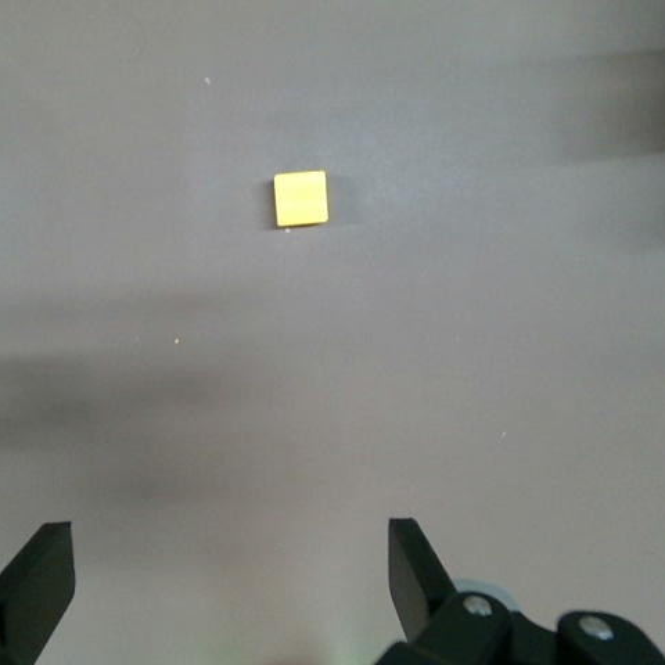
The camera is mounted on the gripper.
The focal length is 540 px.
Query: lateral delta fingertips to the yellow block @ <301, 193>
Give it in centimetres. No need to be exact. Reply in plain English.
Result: The left-right offset of the yellow block @ <301, 193> with respect to the end effector is 5 centimetres right.
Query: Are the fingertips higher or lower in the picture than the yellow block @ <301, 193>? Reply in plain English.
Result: The fingertips are lower in the picture.
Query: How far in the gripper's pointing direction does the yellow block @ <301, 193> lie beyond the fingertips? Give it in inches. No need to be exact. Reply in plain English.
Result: The approach-axis offset between the TCP and the yellow block @ <301, 193> is 15 inches.
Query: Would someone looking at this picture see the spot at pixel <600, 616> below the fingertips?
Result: Yes.
